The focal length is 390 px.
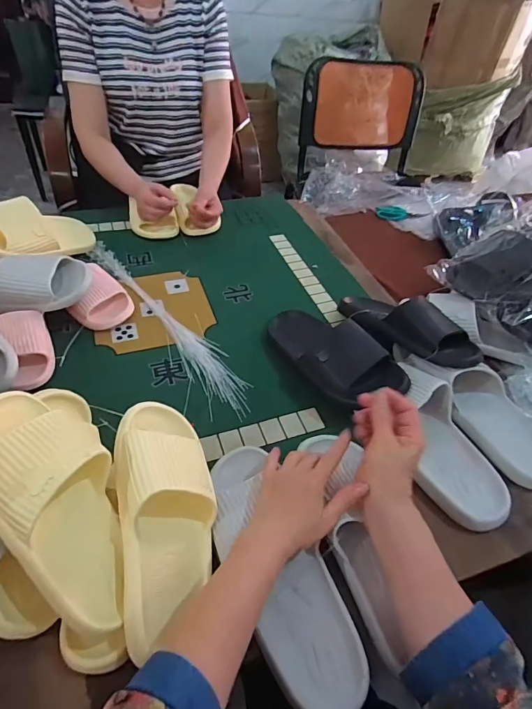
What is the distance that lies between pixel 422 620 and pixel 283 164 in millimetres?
2583

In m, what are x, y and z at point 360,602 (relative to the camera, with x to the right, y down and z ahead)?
(0.099, 0.261, 0.413)

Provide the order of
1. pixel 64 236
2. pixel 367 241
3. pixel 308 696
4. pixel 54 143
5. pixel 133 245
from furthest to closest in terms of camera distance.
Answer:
1. pixel 54 143
2. pixel 367 241
3. pixel 133 245
4. pixel 64 236
5. pixel 308 696

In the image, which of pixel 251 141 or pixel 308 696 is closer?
pixel 308 696

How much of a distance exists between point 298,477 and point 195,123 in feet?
3.459

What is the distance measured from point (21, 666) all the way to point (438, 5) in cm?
298.6

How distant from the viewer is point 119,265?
84.5 cm

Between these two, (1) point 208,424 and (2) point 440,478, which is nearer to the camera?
(2) point 440,478

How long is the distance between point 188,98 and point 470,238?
0.825 m

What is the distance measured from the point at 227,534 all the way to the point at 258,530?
62 millimetres

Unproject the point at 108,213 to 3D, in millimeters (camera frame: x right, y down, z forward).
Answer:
(-422, -377, 1054)

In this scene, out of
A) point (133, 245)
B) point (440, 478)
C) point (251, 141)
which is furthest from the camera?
point (251, 141)

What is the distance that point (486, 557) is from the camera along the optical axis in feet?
1.533

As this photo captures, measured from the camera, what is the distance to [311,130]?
1.526m

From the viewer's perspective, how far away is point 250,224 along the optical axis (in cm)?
101.6

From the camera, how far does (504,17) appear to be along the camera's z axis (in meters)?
2.005

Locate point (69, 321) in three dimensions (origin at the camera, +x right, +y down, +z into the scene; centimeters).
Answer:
(-35.8, -6.0, 71.6)

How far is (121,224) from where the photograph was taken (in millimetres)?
995

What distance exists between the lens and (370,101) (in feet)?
6.856

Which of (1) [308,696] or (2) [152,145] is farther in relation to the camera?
(2) [152,145]

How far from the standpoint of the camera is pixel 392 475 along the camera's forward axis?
399mm

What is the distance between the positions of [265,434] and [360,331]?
0.688ft

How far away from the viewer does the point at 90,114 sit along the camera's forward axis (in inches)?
39.32
